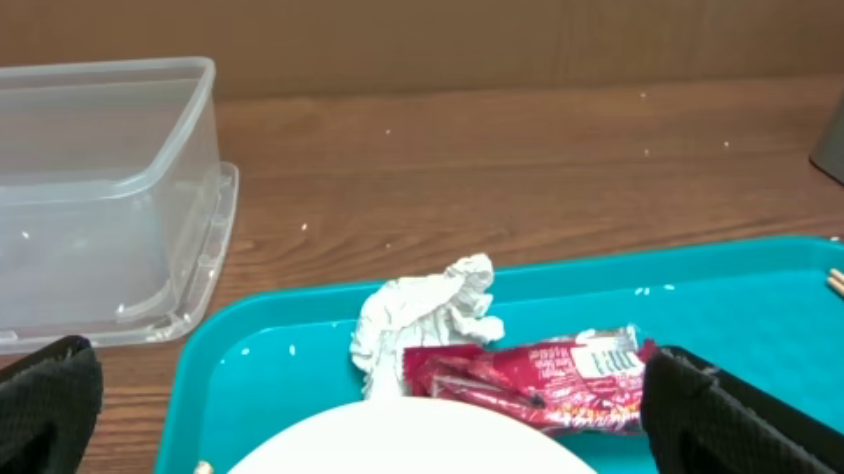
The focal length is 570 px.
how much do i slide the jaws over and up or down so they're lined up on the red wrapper Right by 91 mm and down by 142 mm.
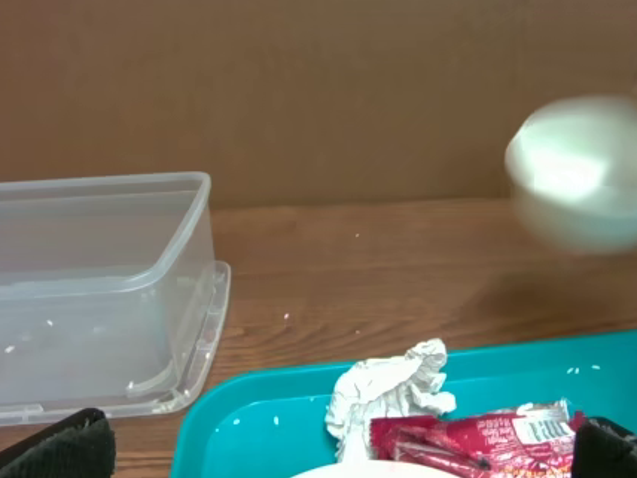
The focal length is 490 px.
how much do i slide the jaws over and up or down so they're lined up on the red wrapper Right by 91 mm and down by 142 mm.
